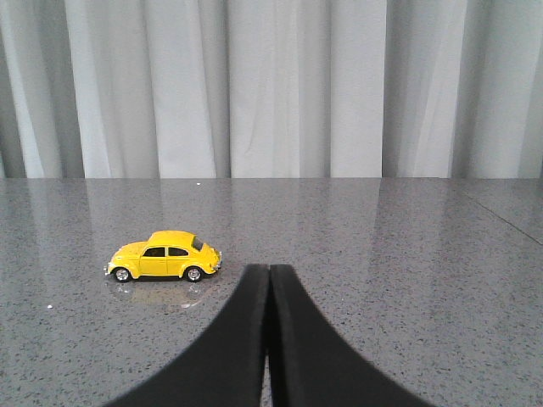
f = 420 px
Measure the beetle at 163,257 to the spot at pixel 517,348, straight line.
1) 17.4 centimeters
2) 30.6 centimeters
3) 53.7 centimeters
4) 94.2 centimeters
2
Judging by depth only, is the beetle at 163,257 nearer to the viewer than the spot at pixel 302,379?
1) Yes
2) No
2
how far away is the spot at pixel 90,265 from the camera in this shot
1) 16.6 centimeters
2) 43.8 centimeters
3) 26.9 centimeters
2
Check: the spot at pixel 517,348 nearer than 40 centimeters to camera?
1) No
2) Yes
2
